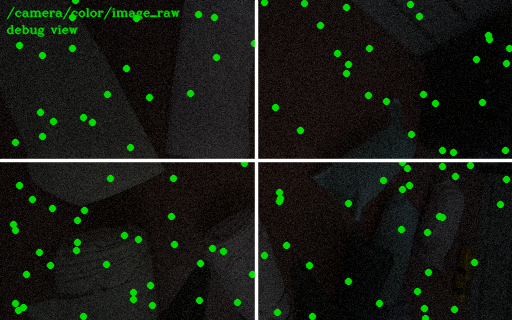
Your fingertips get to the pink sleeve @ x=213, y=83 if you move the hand 3.9 cm left, 7.5 cm up and 13.3 cm forward.
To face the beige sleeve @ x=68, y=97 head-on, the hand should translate 12.8 cm left and 7.1 cm up.
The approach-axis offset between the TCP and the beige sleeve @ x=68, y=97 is 7.0 cm.
